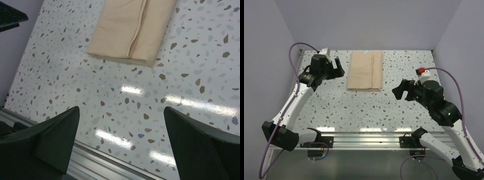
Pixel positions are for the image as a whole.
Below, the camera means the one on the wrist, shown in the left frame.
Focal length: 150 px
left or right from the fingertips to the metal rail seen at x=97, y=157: left
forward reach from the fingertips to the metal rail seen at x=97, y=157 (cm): 5
